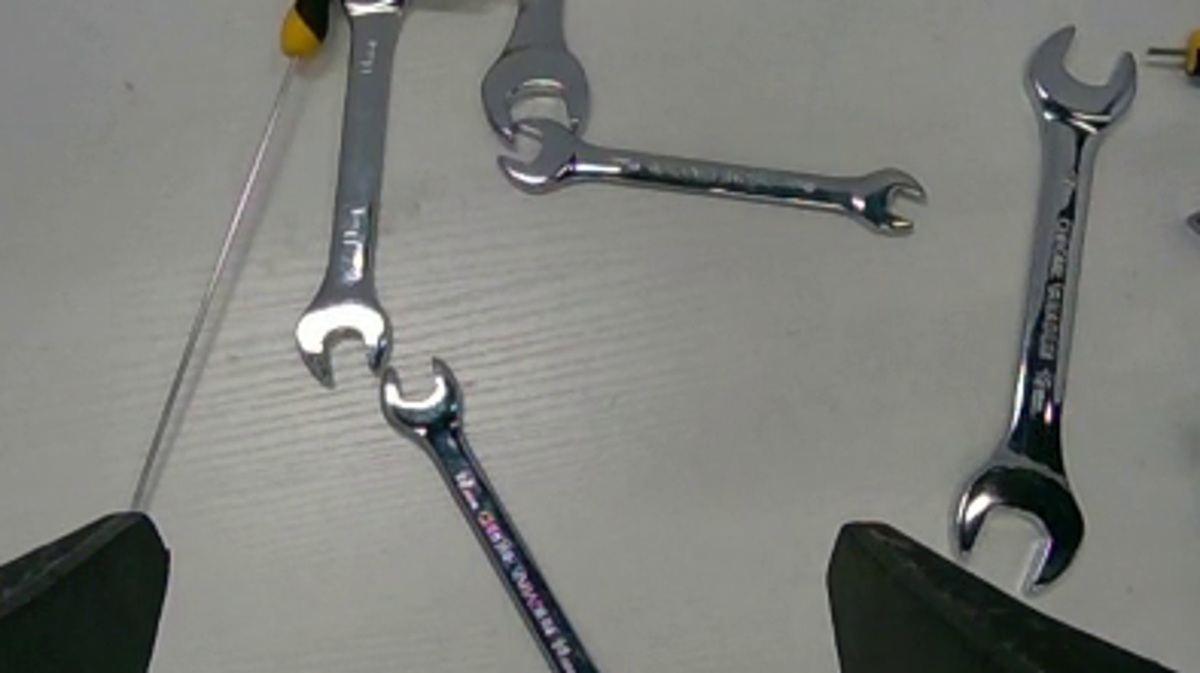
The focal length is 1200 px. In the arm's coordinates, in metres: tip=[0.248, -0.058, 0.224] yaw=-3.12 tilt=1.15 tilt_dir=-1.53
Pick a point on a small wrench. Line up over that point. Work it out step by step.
Small wrench: pixel (519, 589)
Spot straight below the gripper: (537, 652)
Error right in the picture ≈ -0.006 m
Error up in the picture ≈ 0.018 m
Picture right, in the arm's axes = (cos(yaw), sin(yaw)) = (cos(-3.12), sin(-3.12)) = (-1.000, -0.022)
Picture up, in the arm's axes = (-sin(yaw), cos(yaw)) = (0.022, -1.000)
Move = error right × picture right + error up × picture up = -0.006 × (-1.000, -0.022) + 0.018 × (0.022, -1.000) = (0.006, -0.018) m
Goal = tip + move = (0.248, -0.058) + (0.006, -0.018) = (0.254, -0.076) m
Distance to move = √(0.006² + (-0.018)²) = 0.019 m
Lined up before the move (within 0.02 m)? 0.019 < 0.02, so yes
